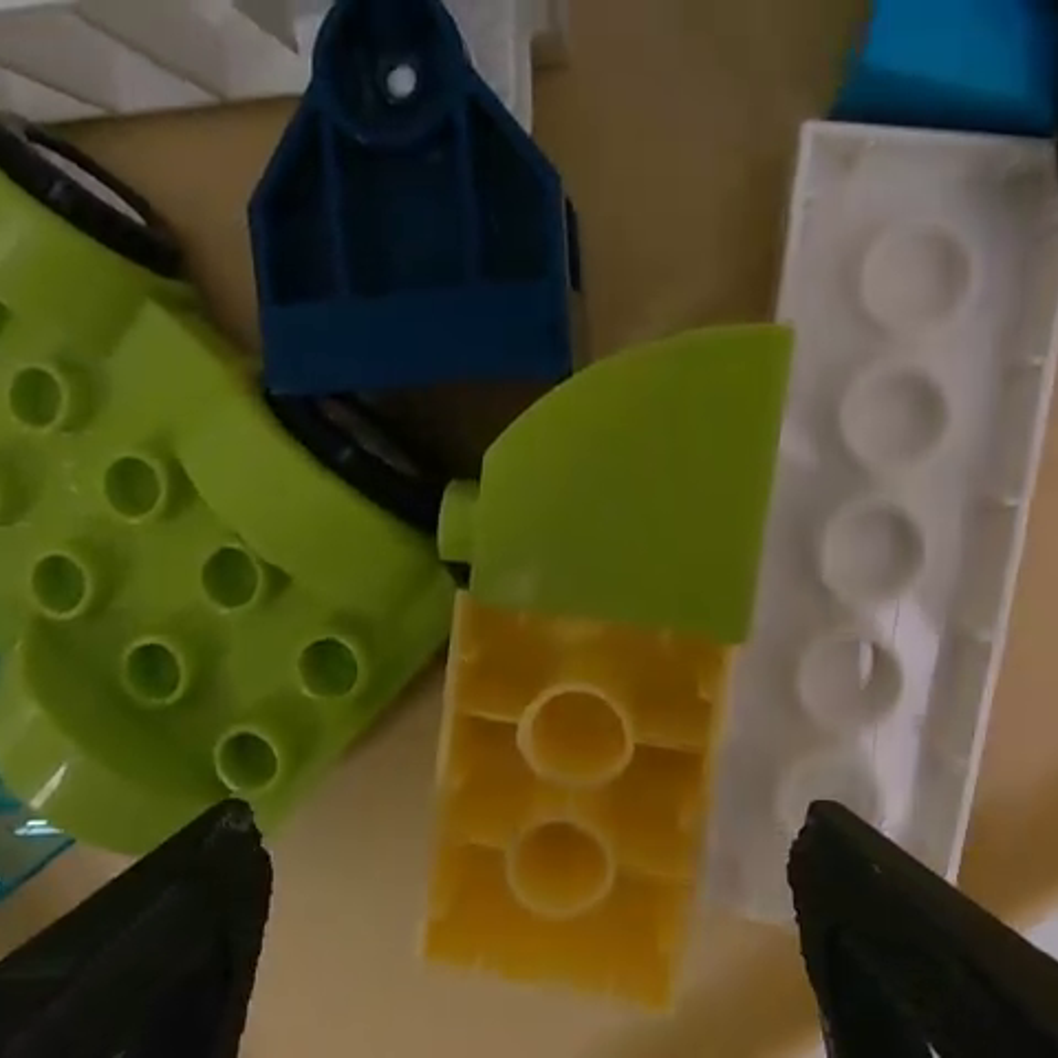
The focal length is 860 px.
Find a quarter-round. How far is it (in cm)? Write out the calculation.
Position in the image: (646, 472)
Endpoints: (598, 619), (643, 345)
Size in pixels = sqrt((643 - 598)**2 + (619 - 345)**2) = 278 px
Actual size ~ 2.8 cm
Depth = focal length * actual size / size in pixels = 860 * 2.8 / 278 = 8.7 cm
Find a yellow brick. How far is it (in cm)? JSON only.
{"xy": [558, 937], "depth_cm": 9.8}
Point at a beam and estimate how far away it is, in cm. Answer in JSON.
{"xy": [878, 554], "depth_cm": 10.5}
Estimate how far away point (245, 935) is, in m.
0.09
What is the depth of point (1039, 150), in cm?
9.7
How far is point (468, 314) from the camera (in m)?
0.09
